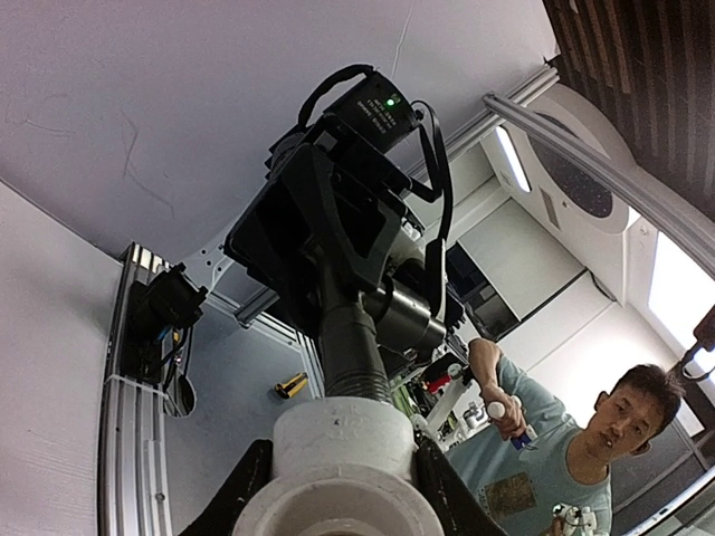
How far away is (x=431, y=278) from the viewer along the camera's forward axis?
21.3 centimetres

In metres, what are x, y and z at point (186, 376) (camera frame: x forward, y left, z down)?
(0.582, 0.273, 0.194)

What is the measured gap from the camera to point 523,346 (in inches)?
172.76

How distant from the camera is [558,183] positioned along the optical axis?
3.282m

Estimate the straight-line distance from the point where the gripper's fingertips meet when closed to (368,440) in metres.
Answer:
0.019

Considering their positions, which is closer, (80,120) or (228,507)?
(228,507)

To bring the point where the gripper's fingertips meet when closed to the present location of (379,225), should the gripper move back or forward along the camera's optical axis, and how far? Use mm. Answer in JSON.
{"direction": "forward", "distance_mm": 88}

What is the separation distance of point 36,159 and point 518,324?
5.014 meters

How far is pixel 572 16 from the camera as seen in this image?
1.716m

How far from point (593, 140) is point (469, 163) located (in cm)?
316.0

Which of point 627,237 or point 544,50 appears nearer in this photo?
point 544,50

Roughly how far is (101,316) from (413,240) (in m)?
0.530

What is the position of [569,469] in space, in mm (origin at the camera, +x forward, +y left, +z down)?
(742, -553, 519)

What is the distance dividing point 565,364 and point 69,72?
484.7 cm

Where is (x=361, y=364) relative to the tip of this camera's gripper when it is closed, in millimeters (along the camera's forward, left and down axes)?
(14, -4, -22)

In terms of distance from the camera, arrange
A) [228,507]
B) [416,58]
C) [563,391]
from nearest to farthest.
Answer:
[228,507] → [416,58] → [563,391]

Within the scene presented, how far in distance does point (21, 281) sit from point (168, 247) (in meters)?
0.312

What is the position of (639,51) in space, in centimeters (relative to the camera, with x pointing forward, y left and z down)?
(141.9, -158.0, -113.7)

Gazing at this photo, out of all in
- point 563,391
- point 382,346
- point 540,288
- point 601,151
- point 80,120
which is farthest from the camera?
point 540,288

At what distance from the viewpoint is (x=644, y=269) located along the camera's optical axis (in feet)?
9.754

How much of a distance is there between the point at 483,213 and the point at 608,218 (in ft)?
9.292

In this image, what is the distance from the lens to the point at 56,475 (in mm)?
296

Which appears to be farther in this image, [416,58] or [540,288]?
[540,288]

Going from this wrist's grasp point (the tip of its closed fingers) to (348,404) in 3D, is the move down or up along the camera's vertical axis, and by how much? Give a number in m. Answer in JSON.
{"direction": "up", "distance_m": 0.017}

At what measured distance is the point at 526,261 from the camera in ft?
16.005

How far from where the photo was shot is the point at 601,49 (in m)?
1.704

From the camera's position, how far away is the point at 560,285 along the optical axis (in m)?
4.443
